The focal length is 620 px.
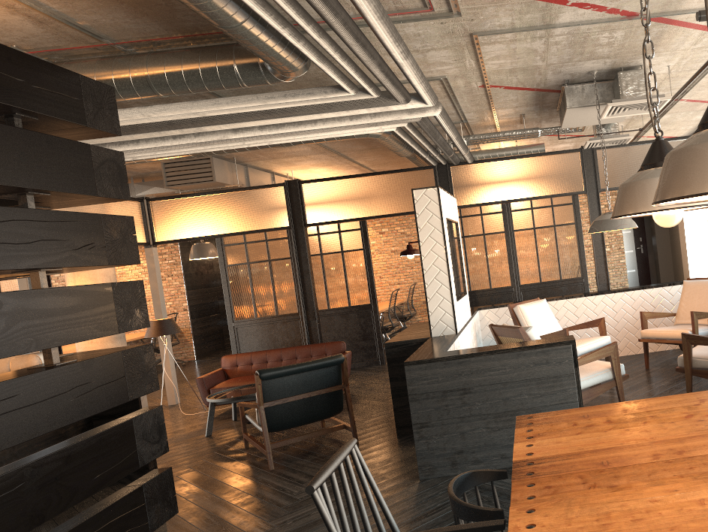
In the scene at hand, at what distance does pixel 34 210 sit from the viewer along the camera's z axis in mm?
3649

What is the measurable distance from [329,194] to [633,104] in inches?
176

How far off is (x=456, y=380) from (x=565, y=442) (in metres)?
2.16

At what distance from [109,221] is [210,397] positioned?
345 cm

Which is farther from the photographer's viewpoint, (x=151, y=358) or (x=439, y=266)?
(x=439, y=266)

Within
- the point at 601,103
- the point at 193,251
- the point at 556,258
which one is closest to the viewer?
the point at 601,103

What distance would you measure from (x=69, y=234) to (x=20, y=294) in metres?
0.46

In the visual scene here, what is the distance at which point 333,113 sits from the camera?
17.0 ft

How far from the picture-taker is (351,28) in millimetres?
3411

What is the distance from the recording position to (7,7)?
4091 mm

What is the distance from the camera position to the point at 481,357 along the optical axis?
4.22 meters

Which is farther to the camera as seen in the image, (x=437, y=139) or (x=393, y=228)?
(x=393, y=228)

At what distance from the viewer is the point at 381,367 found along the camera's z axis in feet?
31.4

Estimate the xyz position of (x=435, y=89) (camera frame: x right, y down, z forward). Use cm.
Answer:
(76, -169, 608)

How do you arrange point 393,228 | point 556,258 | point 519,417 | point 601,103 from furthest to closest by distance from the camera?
point 393,228, point 556,258, point 601,103, point 519,417

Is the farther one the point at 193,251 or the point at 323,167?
the point at 193,251

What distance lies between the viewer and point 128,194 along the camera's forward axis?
437cm

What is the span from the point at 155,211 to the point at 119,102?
348cm

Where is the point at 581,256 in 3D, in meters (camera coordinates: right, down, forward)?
(3.32, -0.15, 8.93)

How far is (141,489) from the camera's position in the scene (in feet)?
13.4

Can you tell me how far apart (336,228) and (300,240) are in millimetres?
1088

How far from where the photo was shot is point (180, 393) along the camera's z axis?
10.3 meters

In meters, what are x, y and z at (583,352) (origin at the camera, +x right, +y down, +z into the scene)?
(2.22, 0.87, 5.91)
